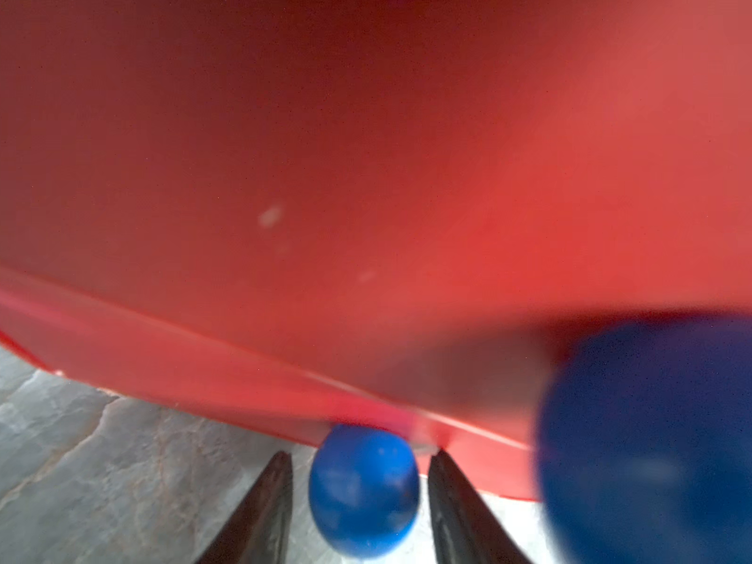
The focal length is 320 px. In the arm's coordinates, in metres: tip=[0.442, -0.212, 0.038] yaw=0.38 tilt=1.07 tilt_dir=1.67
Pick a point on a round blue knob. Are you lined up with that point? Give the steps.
Round blue knob: at (363, 478)
Where the gripper would land if lowered straight down: (359, 463)
Error right in the image ~ -0.007 m
Error up in the image ~ -0.005 m
Image right, in the arm's axes = (cos(yaw), sin(yaw)) = (cos(0.38), sin(0.38)) = (0.929, 0.371)
Image up, in the arm's axes = (-sin(yaw), cos(yaw)) = (-0.371, 0.929)
Move = error right * image right + error up * image up = -0.007 * (0.929, 0.371) + (-0.005) * (-0.371, 0.929) = (-0.005, -0.007) m
Target = tip + move = (0.442, -0.212) + (-0.005, -0.007) = (0.437, -0.219) m
Length of the move = sqrt((-0.005)**2 + (-0.007)**2) = 0.009 m
Lined up (within 0.02 m)? 0.009 < 0.02, so yes
